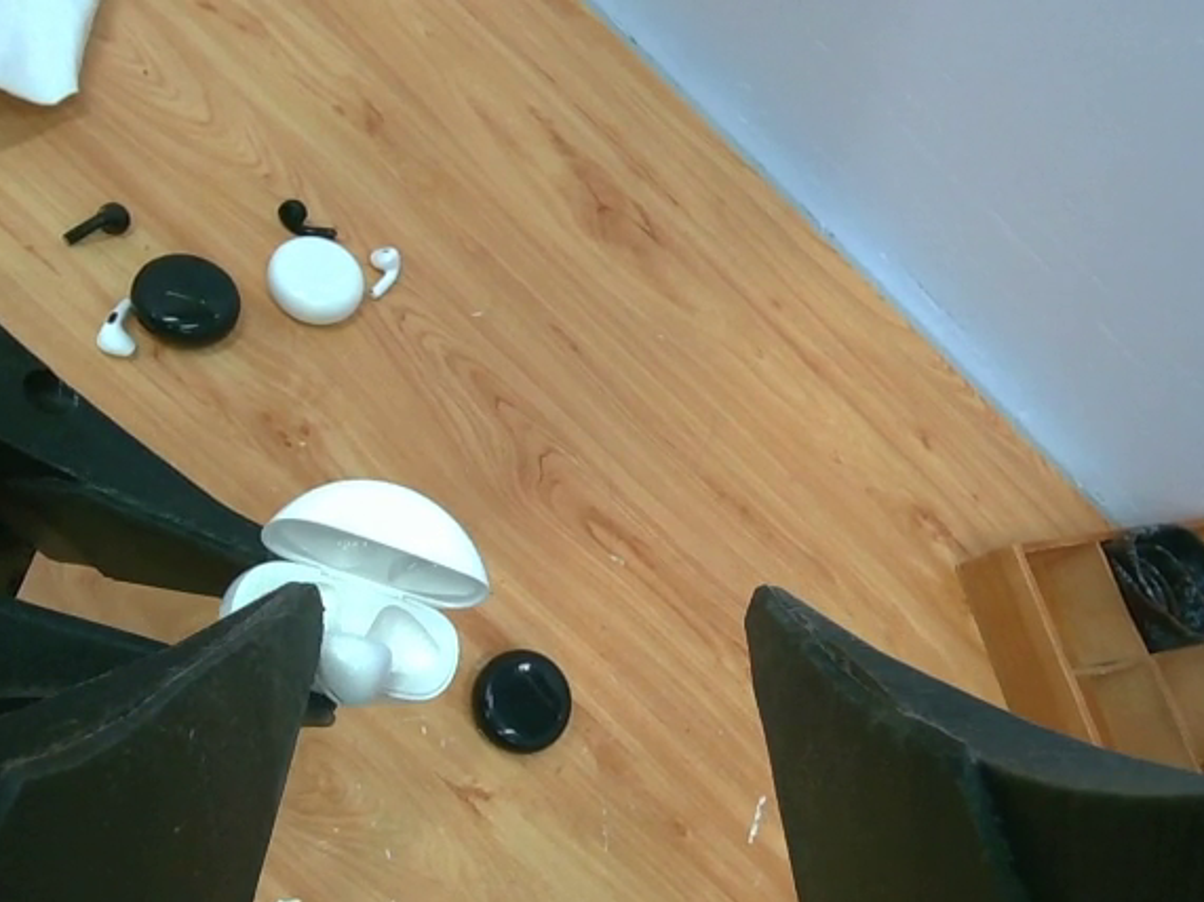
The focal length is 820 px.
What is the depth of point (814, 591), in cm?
50.8
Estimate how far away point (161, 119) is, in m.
0.445
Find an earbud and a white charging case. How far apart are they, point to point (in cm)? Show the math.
Earbud: at (289, 211), depth ≈ 44.4 cm
White charging case: at (378, 546), depth ≈ 15.9 cm
Offset across the image ≈ 20.2 cm
Depth offset = 44.4 − 15.9 = 28.5 cm
Straight-line distance = √(offset across the image² + depth offset²) = √(20.2² + 28.5²) = 34.9 cm
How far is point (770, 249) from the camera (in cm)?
61.5
